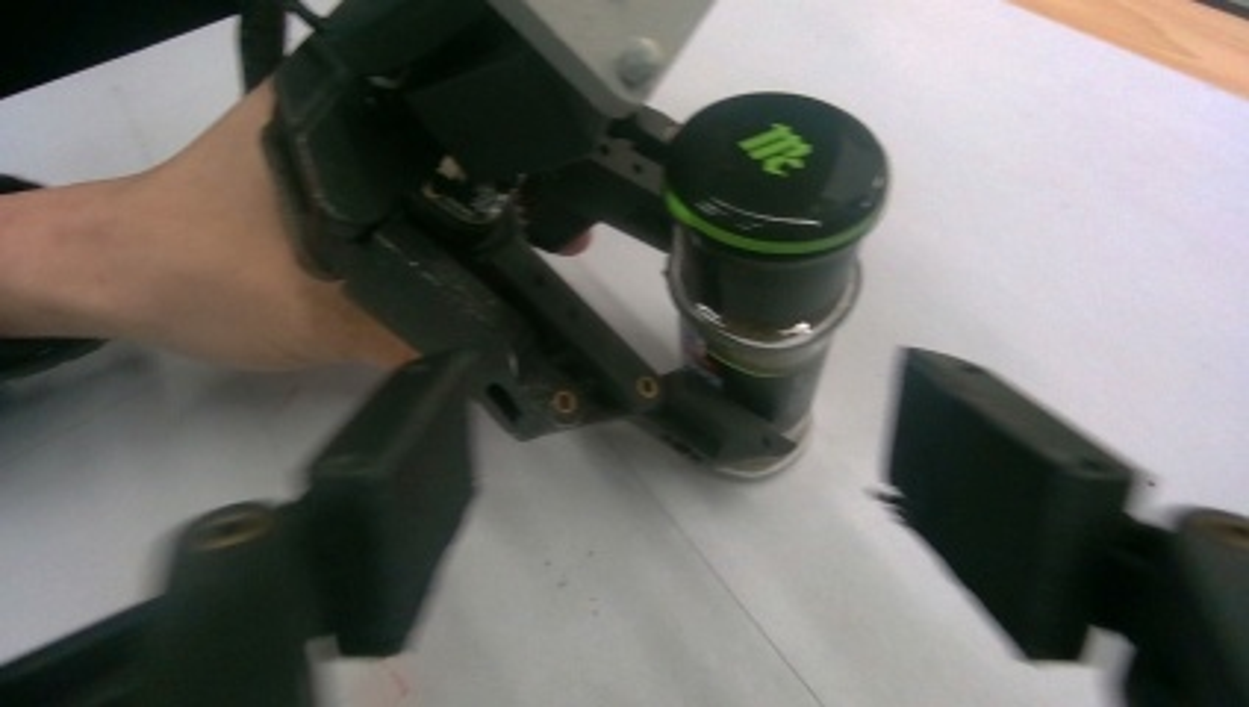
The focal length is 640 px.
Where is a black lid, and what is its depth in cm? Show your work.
Pixel: (779, 172)
Endpoints: (667, 175), (885, 175)
Apparent span = 885 - 667 = 218 px
True span ≈ 3.8 cm
Depth = focal length * true span / apparent span = 640 * 3.8 / 218 = 11.2 cm
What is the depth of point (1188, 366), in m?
0.201
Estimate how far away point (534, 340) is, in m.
0.131
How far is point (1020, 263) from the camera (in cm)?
22.8
